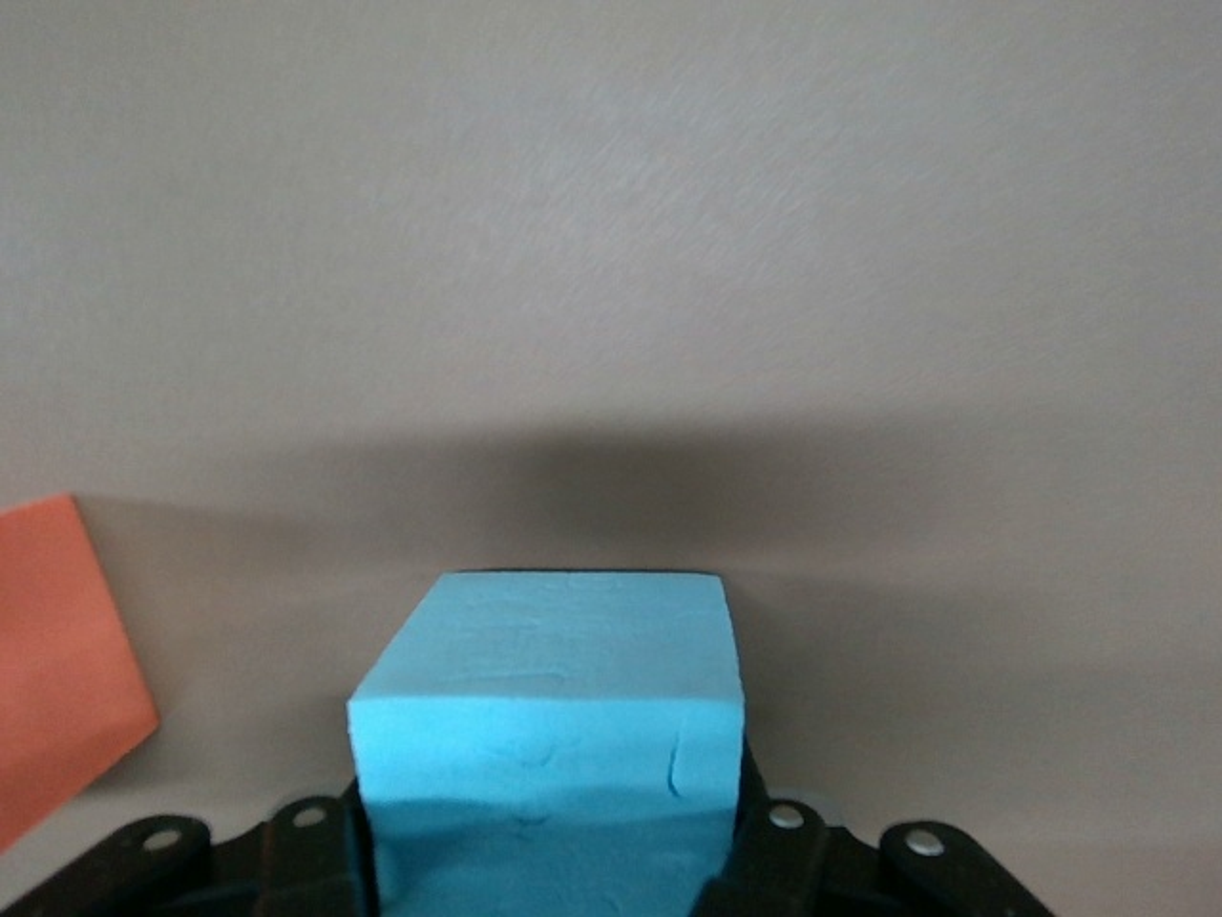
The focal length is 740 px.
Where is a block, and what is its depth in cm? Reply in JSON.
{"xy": [545, 726], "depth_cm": 10.7}
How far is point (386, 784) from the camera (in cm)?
11.1
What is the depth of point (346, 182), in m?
0.155
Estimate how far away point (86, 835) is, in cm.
18.8
